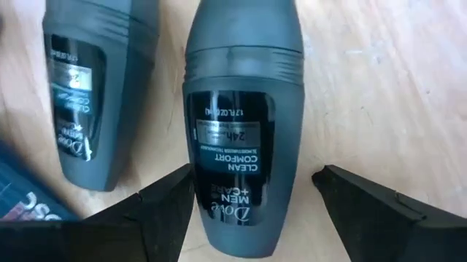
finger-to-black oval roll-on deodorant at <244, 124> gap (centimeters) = 3.8
